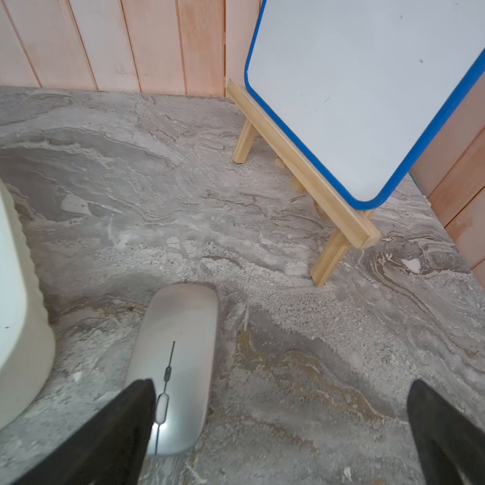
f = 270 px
Along where the gripper points, the separation between its tips and the silver mouse is 7.5 centimetres.
To reach the silver mouse, the hand has to go left.
